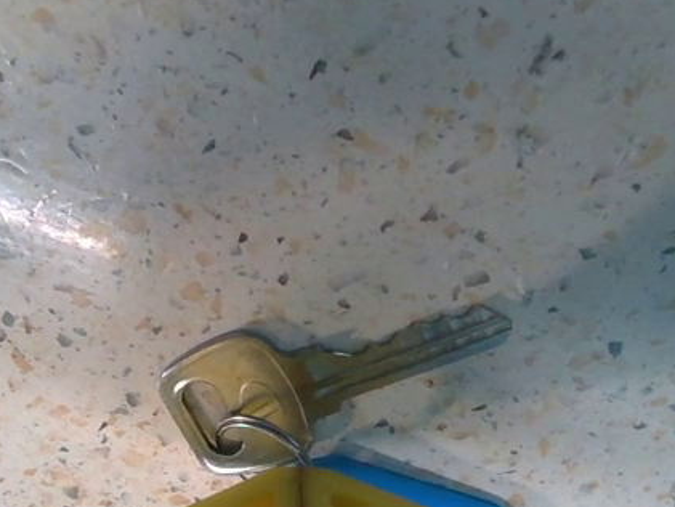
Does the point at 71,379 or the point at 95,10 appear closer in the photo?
the point at 95,10

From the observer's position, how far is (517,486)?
0.358ft

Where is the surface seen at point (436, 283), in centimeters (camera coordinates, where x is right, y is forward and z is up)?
(1.4, 9.2, -0.4)

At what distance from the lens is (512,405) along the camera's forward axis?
0.334 feet

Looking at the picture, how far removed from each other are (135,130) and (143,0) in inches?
0.62

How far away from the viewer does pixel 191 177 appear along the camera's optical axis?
0.08m

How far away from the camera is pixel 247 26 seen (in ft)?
0.25

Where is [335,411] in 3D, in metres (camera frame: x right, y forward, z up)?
(0.000, 0.099, -0.025)

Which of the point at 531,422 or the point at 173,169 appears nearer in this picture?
the point at 173,169

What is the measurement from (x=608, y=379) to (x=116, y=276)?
7.7cm

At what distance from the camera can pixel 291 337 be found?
0.09m

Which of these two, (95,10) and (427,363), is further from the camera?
(427,363)

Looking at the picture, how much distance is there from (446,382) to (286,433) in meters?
0.03

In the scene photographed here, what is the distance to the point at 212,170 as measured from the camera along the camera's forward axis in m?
0.08

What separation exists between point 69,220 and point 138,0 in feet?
0.10

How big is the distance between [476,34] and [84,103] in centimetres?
4.9

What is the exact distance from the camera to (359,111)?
8.1 centimetres

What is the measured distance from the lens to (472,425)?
103 mm

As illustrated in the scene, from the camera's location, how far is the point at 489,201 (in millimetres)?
87

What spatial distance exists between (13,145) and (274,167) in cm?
3.4

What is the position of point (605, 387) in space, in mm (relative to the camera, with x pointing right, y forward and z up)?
(42, 102, -21)
